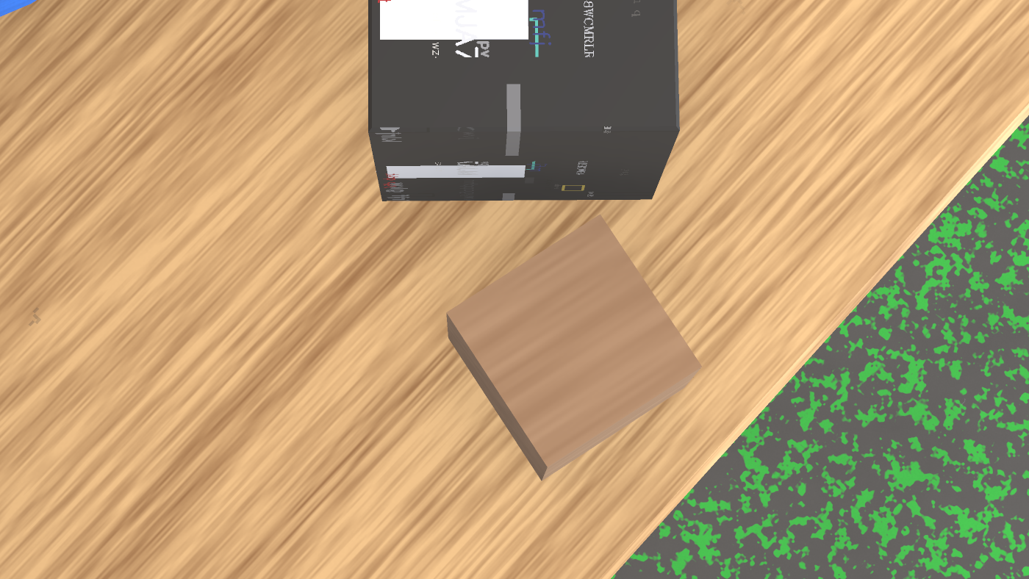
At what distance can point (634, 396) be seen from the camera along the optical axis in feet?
1.584

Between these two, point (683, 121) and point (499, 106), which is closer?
point (499, 106)

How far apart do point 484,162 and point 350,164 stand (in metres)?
0.055

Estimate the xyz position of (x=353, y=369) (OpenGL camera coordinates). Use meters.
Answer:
(-0.039, -0.019, -0.524)

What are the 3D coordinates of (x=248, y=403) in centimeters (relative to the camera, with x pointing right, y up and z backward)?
(-6.4, -2.7, -52.2)

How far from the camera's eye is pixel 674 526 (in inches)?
45.21

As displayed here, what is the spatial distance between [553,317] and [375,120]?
2.46 inches

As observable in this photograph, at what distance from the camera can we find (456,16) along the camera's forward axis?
0.462 meters

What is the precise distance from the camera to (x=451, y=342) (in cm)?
52.3

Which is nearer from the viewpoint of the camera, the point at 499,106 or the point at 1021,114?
the point at 499,106

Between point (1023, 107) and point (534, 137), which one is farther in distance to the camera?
point (1023, 107)

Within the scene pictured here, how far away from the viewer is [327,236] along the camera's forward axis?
529 millimetres

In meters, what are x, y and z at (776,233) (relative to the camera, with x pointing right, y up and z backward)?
(0.064, 0.014, -0.531)

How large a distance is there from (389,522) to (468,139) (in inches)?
4.09

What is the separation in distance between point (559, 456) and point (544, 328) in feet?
0.094

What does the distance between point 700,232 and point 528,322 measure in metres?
0.066

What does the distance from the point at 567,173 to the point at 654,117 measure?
1.81 inches

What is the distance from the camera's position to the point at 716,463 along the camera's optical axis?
115.4 centimetres

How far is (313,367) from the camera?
0.524 meters

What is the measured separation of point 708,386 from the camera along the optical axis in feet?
1.722

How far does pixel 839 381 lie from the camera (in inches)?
45.77
